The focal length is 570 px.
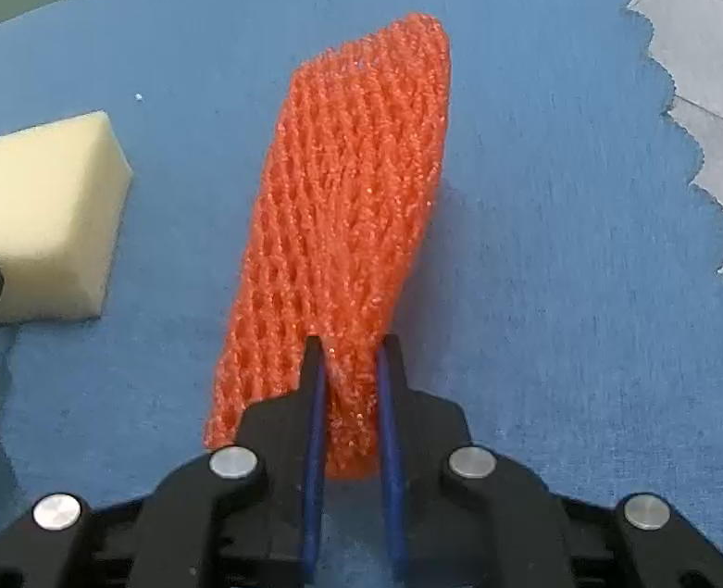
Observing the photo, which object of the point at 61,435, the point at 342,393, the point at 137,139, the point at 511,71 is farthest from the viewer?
the point at 137,139

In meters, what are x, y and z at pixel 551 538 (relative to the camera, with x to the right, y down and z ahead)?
(0.024, 0.031, 0.064)

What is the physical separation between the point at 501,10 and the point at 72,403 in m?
0.250

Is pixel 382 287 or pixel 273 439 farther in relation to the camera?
pixel 382 287

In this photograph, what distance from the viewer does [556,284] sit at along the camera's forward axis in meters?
0.159

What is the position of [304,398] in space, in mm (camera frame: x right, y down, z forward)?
(-10, 18, 97)

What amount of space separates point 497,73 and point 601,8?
7.5cm

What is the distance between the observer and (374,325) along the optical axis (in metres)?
0.120

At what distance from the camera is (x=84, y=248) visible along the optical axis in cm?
18.6

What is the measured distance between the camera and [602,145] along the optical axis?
7.24 inches

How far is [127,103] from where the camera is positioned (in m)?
0.266

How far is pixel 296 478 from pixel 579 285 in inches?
4.31

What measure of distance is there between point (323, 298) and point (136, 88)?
0.215 metres

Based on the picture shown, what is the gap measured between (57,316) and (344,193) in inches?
4.86

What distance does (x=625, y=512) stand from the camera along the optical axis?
6.7 centimetres

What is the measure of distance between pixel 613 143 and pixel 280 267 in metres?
0.128

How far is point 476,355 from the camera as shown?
0.153 metres

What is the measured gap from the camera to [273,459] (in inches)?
3.30

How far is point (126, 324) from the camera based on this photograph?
185 millimetres

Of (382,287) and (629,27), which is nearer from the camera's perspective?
(382,287)

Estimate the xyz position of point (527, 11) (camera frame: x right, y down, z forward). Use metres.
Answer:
(0.081, -0.133, 0.241)

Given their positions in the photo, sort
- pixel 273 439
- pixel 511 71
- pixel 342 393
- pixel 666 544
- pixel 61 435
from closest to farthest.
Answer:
pixel 666 544
pixel 273 439
pixel 342 393
pixel 61 435
pixel 511 71

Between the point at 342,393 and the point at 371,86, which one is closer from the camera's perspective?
the point at 342,393
